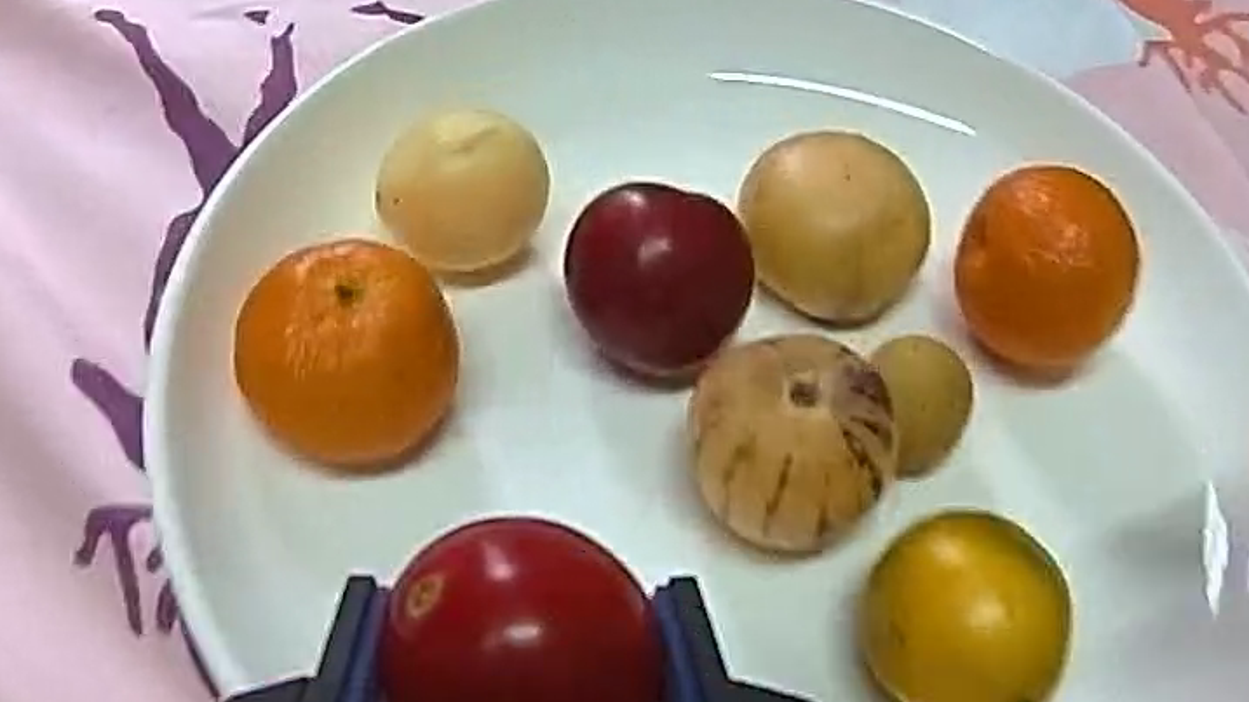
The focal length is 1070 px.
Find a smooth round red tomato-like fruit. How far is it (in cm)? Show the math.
Position in the image: (519, 673)
Endpoints: (382, 653), (662, 653)
Apparent size = 662 - 382 = 280 px
Real size ≈ 2.9 cm
Depth = focal length * real size / apparent size = 1070 * 2.9 / 280 = 11.1 cm
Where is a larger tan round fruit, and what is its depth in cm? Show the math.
Position in the image: (835, 229)
Endpoints: (746, 178), (918, 270)
Apparent size = sqrt((918 - 746)^2 + (270 - 178)^2) = 195 px
Real size ≈ 4.5 cm
Depth = focal length * real size / apparent size = 1070 * 4.5 / 195 = 24.7 cm
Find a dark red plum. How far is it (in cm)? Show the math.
Position in the image: (655, 277)
Endpoints: (631, 379), (679, 188)
Apparent size = sqrt((679 - 631)^2 + (379 - 188)^2) = 197 px
Real size ≈ 4.1 cm
Depth = focal length * real size / apparent size = 1070 * 4.1 / 197 = 22.3 cm
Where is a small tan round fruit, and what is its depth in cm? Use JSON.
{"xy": [920, 398], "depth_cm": 20.9}
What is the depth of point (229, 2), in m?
0.33
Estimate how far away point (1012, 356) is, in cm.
22.9
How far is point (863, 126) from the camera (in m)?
0.28
